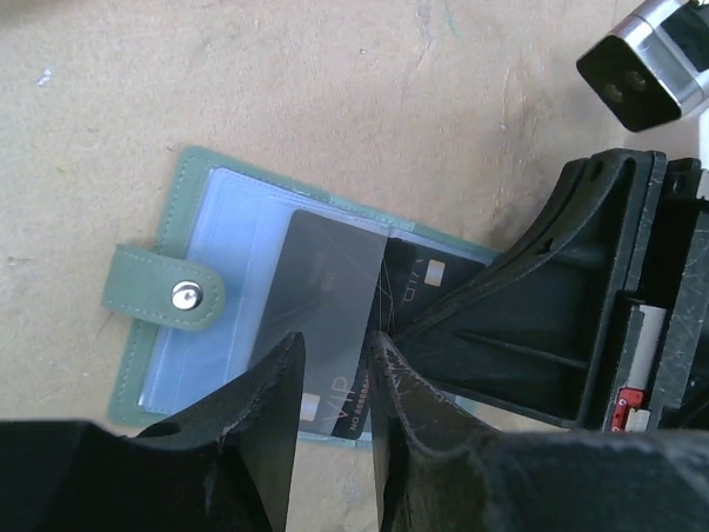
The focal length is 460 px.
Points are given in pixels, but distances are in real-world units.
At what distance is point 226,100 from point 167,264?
0.223ft

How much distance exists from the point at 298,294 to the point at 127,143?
82 mm

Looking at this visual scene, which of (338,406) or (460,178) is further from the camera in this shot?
(460,178)

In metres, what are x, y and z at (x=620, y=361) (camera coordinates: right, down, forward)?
(0.089, 0.032, 0.151)

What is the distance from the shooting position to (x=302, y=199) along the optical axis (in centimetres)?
18.1

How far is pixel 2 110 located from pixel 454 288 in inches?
7.15

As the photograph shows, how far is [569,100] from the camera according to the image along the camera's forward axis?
0.791ft

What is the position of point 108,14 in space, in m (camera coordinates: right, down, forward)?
(-0.084, -0.085, 0.155)

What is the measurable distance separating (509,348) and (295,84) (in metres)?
0.133

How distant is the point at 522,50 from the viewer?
22.6 centimetres

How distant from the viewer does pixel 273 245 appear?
0.176 m

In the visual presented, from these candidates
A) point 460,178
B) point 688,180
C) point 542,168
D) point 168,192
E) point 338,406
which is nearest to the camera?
point 688,180

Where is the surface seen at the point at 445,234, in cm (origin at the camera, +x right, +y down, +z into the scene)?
(4.3, -1.5, 21.6)

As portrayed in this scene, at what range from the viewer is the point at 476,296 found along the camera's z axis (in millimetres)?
174

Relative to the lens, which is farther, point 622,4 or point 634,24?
point 622,4

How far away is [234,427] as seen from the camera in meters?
0.073

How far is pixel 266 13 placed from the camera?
17.6 centimetres

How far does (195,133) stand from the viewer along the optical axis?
0.169 meters

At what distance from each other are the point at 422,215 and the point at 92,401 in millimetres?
152

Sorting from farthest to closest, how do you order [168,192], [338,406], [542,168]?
[542,168] → [338,406] → [168,192]

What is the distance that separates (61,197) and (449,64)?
6.64 inches

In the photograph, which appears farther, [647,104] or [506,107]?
[506,107]

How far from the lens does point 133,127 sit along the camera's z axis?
0.161m
